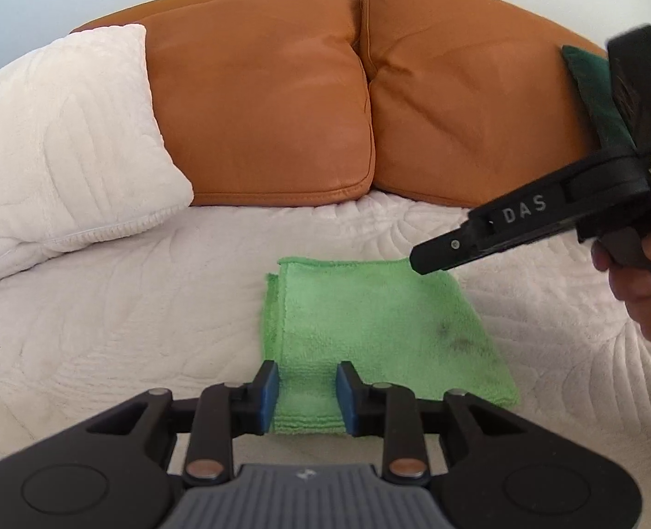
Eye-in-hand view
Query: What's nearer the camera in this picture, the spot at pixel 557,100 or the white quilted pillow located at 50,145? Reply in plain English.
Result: The white quilted pillow located at 50,145 is in front.
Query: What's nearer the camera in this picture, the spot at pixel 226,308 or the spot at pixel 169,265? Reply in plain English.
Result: The spot at pixel 226,308 is in front.
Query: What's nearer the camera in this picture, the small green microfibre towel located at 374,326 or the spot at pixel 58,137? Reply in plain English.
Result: The small green microfibre towel located at 374,326 is in front.
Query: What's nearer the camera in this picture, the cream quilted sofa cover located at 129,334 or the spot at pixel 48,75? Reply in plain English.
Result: The cream quilted sofa cover located at 129,334 is in front.
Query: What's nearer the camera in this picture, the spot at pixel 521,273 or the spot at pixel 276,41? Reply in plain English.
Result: The spot at pixel 521,273 is in front.
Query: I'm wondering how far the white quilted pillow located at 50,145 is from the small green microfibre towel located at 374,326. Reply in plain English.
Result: Best guess: 12.1 inches.
